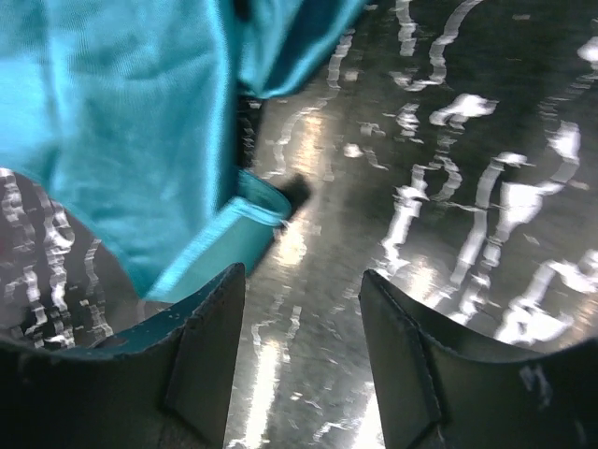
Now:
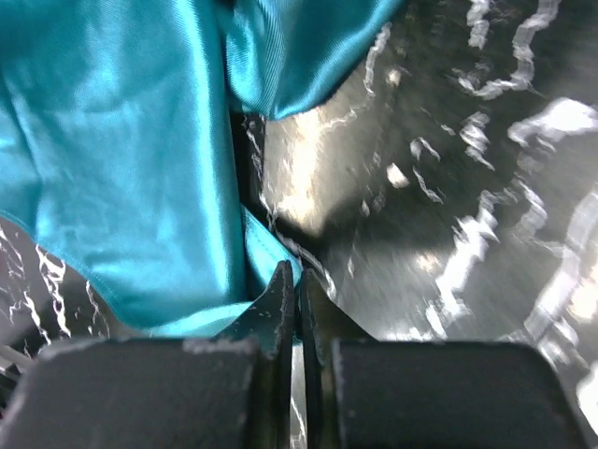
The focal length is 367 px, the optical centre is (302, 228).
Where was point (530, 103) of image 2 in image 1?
[444, 97]
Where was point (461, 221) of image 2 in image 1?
[399, 189]
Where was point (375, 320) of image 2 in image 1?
[335, 276]
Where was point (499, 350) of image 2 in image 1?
on the gripper
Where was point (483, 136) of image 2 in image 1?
[413, 121]
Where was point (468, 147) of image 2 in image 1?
[403, 129]
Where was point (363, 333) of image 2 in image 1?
on the gripper
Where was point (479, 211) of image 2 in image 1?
[412, 181]
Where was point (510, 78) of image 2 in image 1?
[429, 78]
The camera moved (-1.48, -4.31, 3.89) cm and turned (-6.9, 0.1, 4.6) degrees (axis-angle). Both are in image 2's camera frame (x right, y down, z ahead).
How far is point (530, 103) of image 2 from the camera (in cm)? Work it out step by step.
Match in image 1: (444, 97)
Lens distortion: small
Without the rotation = (444, 97) rotated by (6.9, -0.1, -4.6) degrees = (438, 33)
Parallax in x = 438 − 530 = -92 px
Pixels from centre = 438 − 302 = 136 px
Depth = (focal length × move right − pixels from centre × move ahead) ÷ parallax = (367 × (-1.48) − 136 × 3.89) ÷ (-92) = (-543.16 − 529.04) ÷ (-92) = -1072.2 ÷ (-92) = 11.7 cm
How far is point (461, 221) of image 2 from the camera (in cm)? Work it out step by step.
Match in image 1: (399, 189)
Lens distortion: small
Without the rotation = (399, 189) rotated by (6.9, -0.1, -4.6) degrees = (395, 136)
Parallax in y = 136 − 221 = -85 px
Pixels from centre = 136 − 228 = -92 px
Depth = (focal length × move down − pixels from centre × move ahead) ÷ parallax = (367 × (-4.31) − (-92) × 3.89) ÷ (-85) = (-1581.77 − (-357.88)) ÷ (-85) = -1223.89 ÷ (-85) = 14.4 cm
